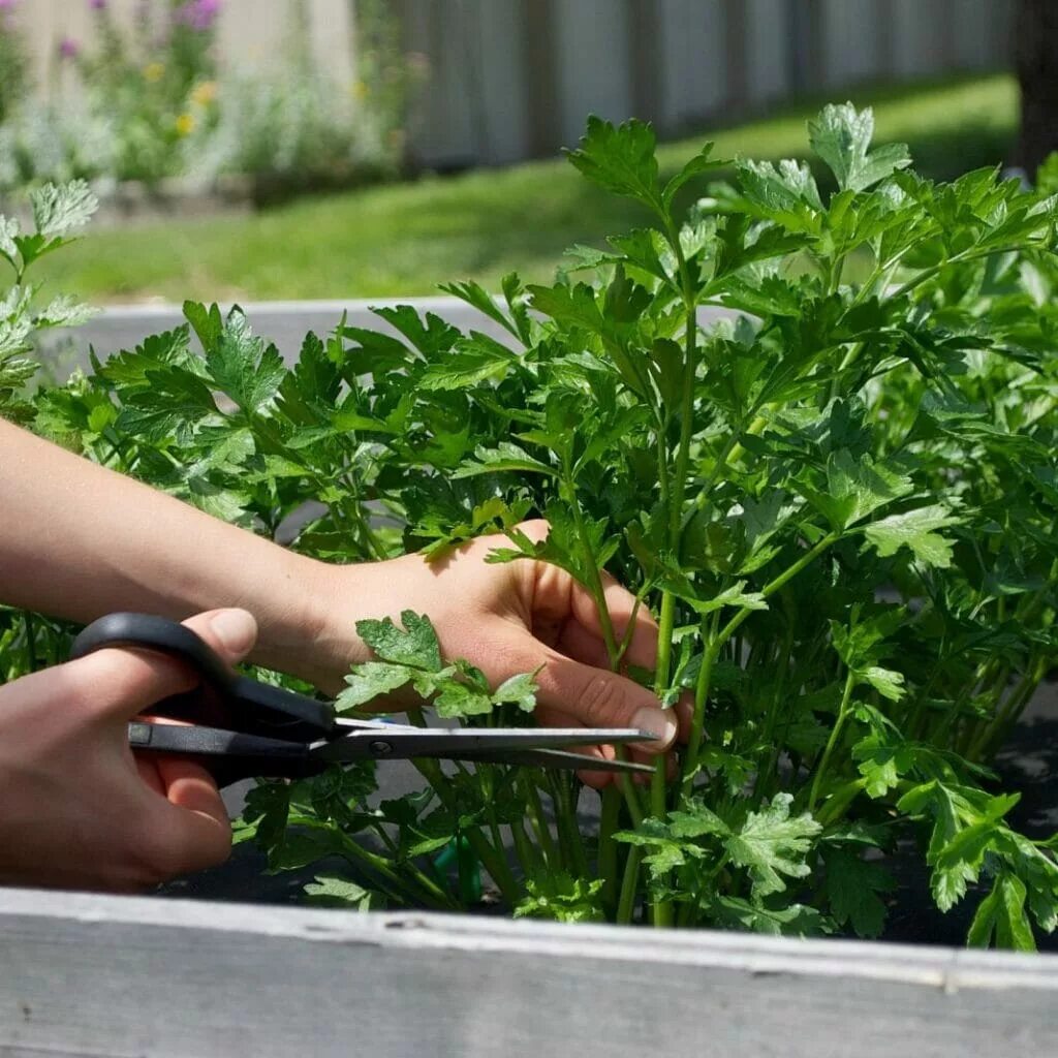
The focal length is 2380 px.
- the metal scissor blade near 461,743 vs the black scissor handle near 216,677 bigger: metal scissor blade
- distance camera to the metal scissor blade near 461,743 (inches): 31.1
